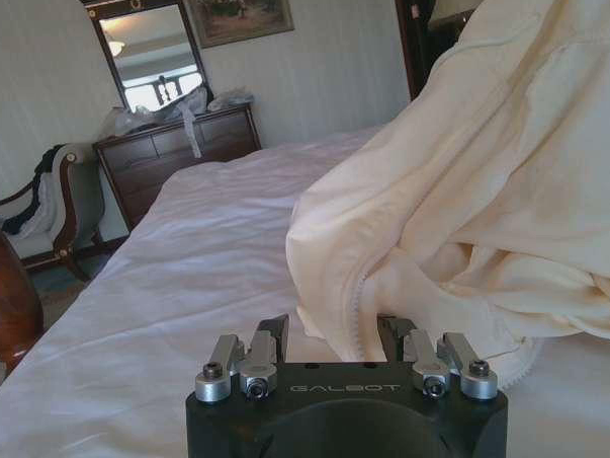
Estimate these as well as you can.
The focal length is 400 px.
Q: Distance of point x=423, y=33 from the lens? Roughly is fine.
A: 139 in, roughly.
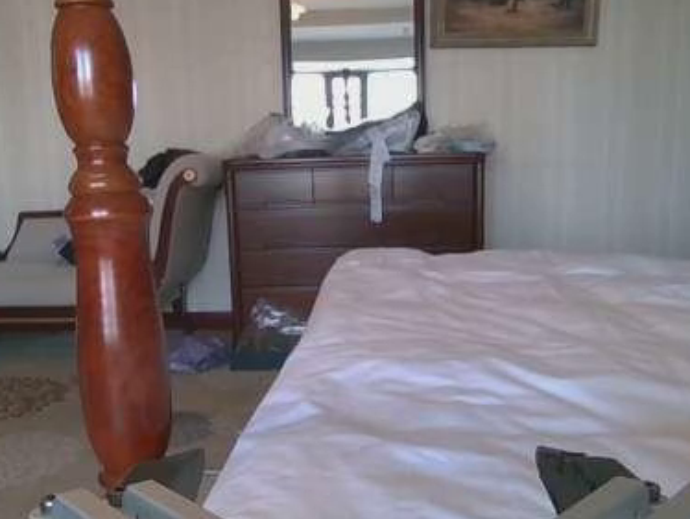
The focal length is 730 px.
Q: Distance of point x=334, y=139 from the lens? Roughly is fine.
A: 132 in, roughly.
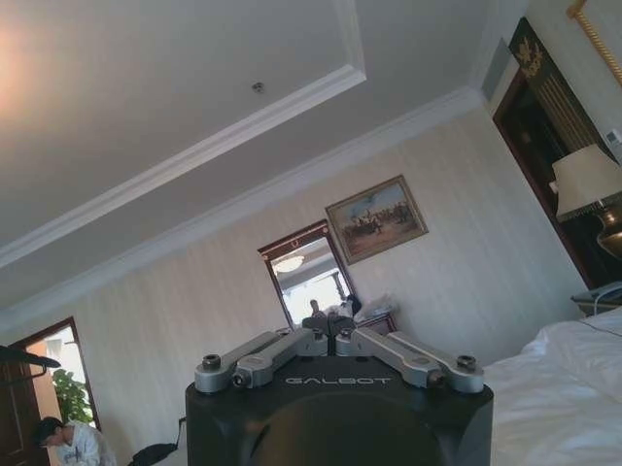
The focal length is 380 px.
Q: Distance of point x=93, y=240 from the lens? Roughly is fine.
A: 141 in, roughly.
